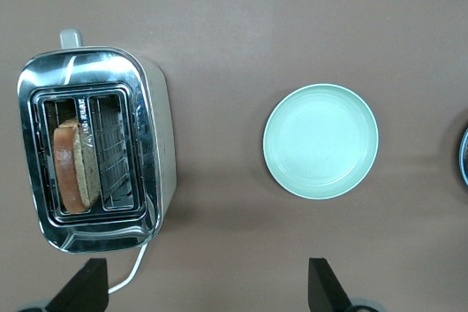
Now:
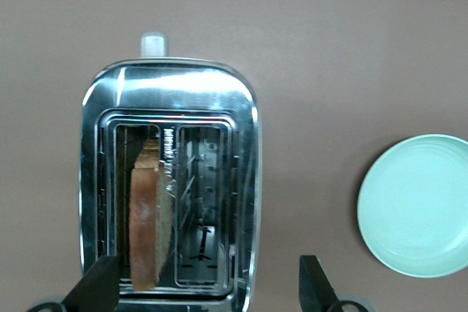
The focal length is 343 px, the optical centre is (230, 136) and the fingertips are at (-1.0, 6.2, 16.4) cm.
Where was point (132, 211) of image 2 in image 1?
[56, 156]
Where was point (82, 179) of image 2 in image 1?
[25, 142]
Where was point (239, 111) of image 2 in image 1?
[129, 80]
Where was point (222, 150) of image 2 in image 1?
[121, 110]
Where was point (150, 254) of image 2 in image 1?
[75, 186]
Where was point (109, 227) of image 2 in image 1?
[50, 175]
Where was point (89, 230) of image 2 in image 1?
[35, 177]
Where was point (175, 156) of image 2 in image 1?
[89, 118]
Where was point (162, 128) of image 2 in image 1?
[77, 99]
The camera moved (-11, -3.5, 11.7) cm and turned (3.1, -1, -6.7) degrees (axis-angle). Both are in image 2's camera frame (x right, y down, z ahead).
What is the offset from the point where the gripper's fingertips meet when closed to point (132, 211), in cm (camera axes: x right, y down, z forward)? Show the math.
Match in image 1: (56, 156)
Lens distortion: small
With the camera's turn undone = (56, 156) rotated by (-3.1, 1, 6.7) degrees = (61, 154)
Disparity in x = 61 - 132 = -71 px
Pixels from centre = 61 - 230 = -169 px
Depth = (focal length * move right - pixels from centre * move ahead) / disparity = (343 * (-11) - (-169) * 11.7) / (-71) = (-3773 - (-1977.3)) / (-71) = -1795.7 / (-71) = 25.3 cm
Right of the camera = (x - centre x) * depth / focal length = (132 - 230) * 25.3 / 343 = -7.2 cm
Down from the camera = (y - centre y) * depth / focal length = (211 - 136) * 25.3 / 343 = 5.5 cm
Offset = (right, down, depth) - fingertips = (-7.2, 5.5, 25.3) - (-1.0, 6.2, 16.4) = (-6.2, -0.7, 8.9) cm
Would the fingertips close on that exact spot? no
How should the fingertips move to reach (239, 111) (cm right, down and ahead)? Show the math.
Match in image 1: (129, 80)
Lens distortion: small
With the camera's turn undone = (129, 80) rotated by (-3.1, 1, 6.7) degrees = (142, 88)
Disparity in x = 142 - 239 = -97 px
Pixels from centre = 142 - 230 = -88 px
Depth = (focal length * move right - pixels from centre * move ahead) / disparity = (343 * (-11) - (-88) * 11.7) / (-97) = (-3773 - (-1029.6)) / (-97) = -2743.4 / (-97) = 28.3 cm
Right of the camera = (x - centre x) * depth / focal length = (239 - 230) * 28.3 / 343 = 0.7 cm
Down from the camera = (y - centre y) * depth / focal length = (111 - 136) * 28.3 / 343 = -2.1 cm
Offset = (right, down, depth) - fingertips = (0.7, -2.1, 28.3) - (-1.0, 6.2, 16.4) = (1.7, -8.3, 11.9) cm
Would the fingertips close on that exact spot? no
